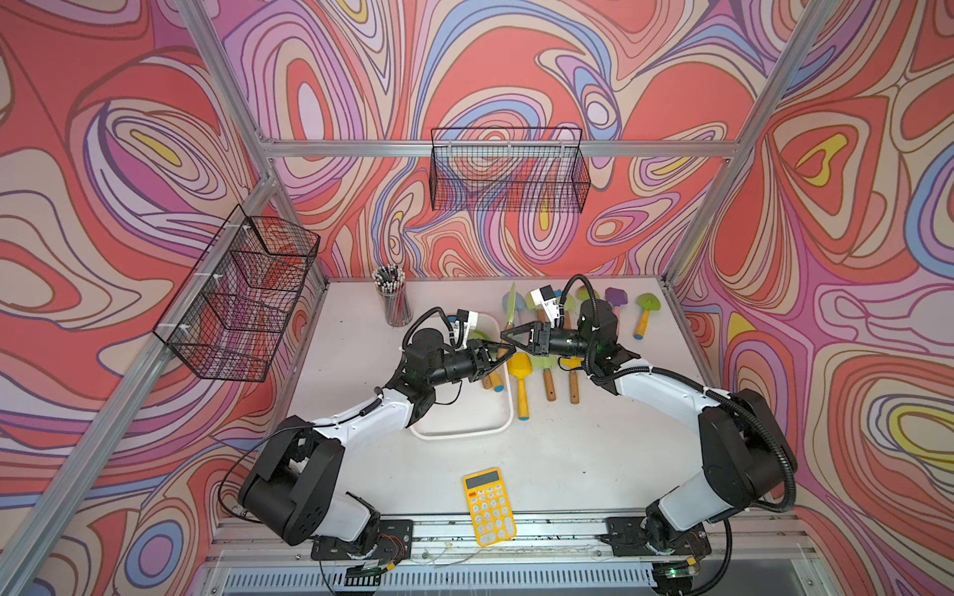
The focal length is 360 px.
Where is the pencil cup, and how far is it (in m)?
(389, 278), 0.972 m
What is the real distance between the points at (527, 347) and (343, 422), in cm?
36.8
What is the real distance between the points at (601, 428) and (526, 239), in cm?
59.9
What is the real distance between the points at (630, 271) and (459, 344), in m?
0.806
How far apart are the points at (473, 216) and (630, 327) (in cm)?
57.8
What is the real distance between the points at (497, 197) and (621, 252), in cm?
46.1
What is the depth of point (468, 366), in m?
0.711
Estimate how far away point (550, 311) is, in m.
0.760
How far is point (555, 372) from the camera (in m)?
0.998
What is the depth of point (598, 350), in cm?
68.1
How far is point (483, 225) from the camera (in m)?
1.110
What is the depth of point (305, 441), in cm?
48.3
